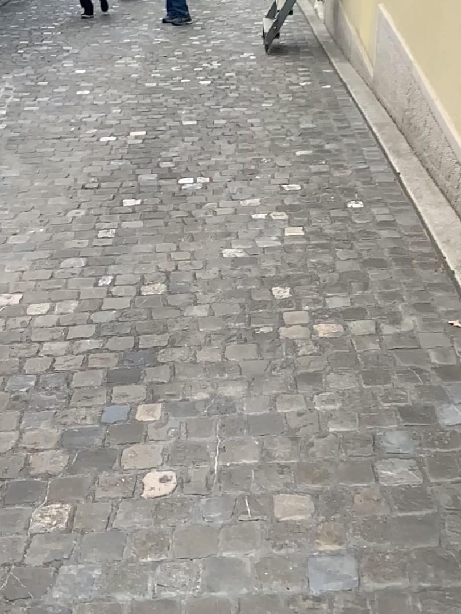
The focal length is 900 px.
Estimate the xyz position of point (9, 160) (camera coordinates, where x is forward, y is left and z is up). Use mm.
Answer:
(4874, 1184, 788)

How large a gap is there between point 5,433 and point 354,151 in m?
2.98

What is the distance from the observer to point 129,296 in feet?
10.6

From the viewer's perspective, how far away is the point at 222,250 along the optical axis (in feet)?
11.8

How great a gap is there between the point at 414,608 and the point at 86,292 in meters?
1.81

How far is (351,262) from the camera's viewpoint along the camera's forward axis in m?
3.45

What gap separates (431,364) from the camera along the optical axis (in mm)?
2693

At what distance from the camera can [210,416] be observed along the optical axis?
2.50 m

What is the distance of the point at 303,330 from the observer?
9.61 feet

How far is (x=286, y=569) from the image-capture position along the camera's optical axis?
77.1 inches

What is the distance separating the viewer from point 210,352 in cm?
283

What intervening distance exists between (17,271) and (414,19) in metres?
2.55

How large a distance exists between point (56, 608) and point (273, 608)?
44 cm

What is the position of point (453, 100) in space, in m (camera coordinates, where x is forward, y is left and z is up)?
(3.88, -0.98, 0.90)

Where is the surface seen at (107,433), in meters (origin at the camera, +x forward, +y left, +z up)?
(2.45, 0.32, -0.33)

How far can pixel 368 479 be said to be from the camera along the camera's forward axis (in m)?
2.21
